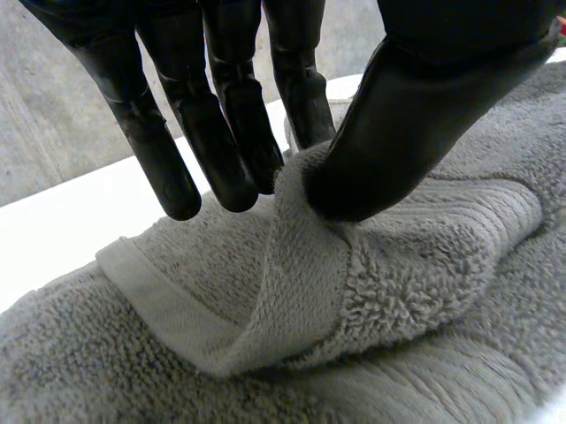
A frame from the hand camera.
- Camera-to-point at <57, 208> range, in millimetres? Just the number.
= 394
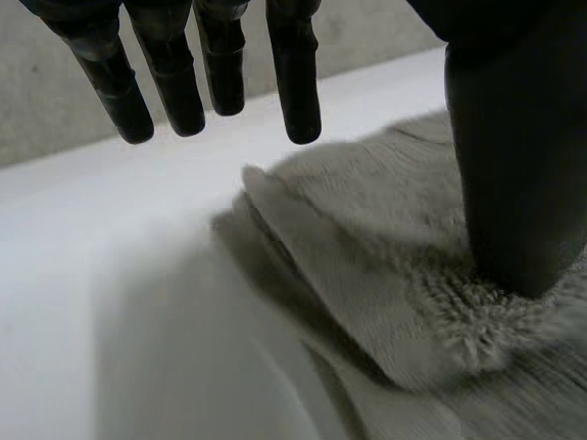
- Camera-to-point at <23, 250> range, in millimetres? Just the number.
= 294
